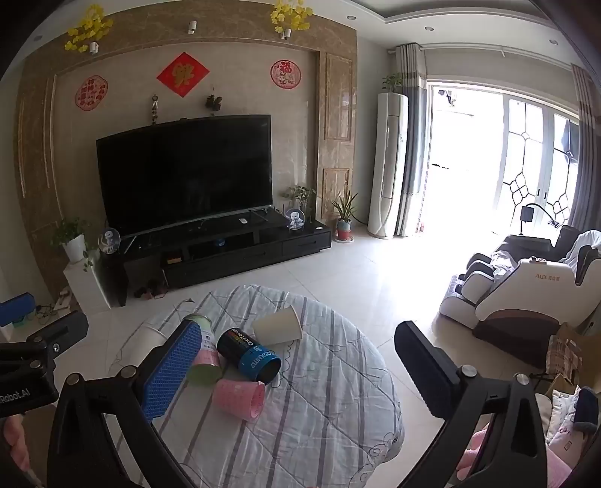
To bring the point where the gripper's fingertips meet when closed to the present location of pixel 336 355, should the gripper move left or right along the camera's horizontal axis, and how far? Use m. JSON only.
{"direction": "right", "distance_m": 0.078}

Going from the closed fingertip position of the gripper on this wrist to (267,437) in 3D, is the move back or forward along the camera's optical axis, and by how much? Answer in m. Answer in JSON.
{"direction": "forward", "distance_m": 0.144}

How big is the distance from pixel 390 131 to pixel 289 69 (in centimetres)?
124.9

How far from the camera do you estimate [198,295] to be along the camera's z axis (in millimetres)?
573

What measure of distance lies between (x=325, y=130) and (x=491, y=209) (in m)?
2.514

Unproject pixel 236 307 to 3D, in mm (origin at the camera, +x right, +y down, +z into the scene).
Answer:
(-144, 121, 543)

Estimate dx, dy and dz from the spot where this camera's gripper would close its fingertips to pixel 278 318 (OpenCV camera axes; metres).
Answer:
(-0.034, 0.083, 0.312)

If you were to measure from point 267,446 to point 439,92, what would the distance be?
3777 millimetres

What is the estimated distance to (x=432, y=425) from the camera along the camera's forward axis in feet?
2.547

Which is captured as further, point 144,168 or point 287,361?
point 144,168

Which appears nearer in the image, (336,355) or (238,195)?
(336,355)

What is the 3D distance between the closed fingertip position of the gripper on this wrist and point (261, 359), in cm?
26.1

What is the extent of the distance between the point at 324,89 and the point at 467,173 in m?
2.386

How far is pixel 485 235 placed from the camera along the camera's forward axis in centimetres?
243.5

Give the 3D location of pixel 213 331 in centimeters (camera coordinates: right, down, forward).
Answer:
(-18.1, 16.4, 47.1)

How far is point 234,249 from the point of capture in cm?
182.8

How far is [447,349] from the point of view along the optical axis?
1.181 m

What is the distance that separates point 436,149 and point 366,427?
151.64 inches

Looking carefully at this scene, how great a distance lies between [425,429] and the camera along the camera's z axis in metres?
0.768

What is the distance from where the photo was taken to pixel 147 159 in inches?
52.67

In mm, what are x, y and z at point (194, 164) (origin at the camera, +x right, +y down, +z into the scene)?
(-783, -709, 1557)

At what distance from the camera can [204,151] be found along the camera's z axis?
1.551 meters

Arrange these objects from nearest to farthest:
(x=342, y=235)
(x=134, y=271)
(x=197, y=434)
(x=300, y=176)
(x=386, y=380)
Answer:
(x=197, y=434) < (x=386, y=380) < (x=134, y=271) < (x=300, y=176) < (x=342, y=235)

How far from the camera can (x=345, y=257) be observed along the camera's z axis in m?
2.222

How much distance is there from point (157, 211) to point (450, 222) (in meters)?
3.790

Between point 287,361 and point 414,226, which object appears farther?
point 414,226

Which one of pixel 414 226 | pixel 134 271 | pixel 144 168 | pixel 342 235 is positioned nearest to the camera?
pixel 144 168
